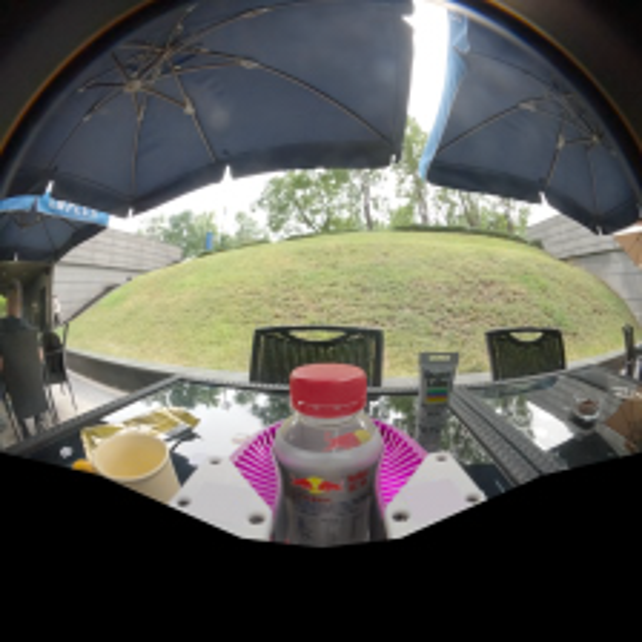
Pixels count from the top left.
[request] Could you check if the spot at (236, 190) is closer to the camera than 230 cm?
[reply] no
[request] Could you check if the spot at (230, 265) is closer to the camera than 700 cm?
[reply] yes
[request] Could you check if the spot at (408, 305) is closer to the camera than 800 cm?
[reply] yes
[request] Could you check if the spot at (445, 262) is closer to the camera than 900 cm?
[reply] yes
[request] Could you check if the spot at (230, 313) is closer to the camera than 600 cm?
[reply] yes
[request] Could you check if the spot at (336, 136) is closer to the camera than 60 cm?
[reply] no
